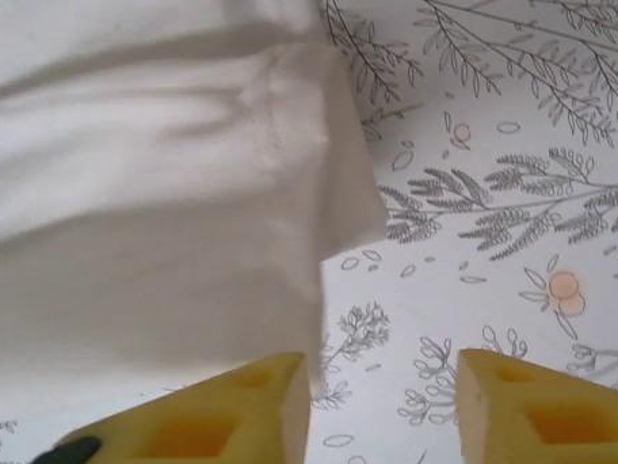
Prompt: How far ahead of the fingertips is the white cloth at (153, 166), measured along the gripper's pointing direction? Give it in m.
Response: 0.100 m

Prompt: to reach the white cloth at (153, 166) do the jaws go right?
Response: no

